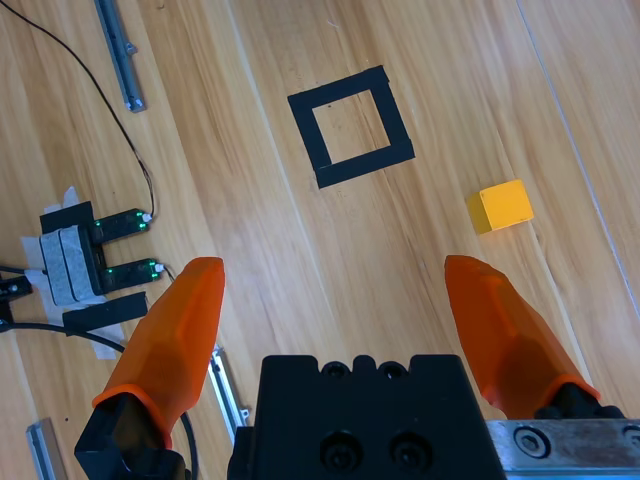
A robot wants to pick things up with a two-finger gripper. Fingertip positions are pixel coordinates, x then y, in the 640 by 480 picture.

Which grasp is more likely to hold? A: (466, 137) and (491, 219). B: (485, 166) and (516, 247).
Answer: B

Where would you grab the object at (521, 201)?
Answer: [[476, 248], [509, 171]]

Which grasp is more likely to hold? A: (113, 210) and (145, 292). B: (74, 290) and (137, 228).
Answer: A

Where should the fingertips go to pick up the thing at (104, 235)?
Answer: [[97, 213], [119, 299]]

